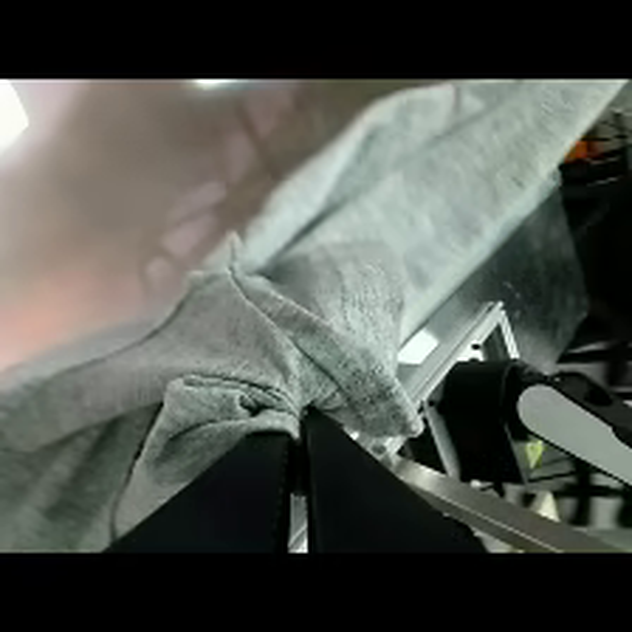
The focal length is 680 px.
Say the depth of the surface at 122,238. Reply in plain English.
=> 47.2 centimetres, roughly.
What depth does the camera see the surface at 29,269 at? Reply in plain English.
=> Roughly 42.0 centimetres from the viewpoint.
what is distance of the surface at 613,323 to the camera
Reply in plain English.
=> Maybe 168.2 centimetres.
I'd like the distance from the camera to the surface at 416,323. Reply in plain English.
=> Around 77.1 centimetres.
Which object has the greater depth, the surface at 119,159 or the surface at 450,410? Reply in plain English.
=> Farther: the surface at 450,410
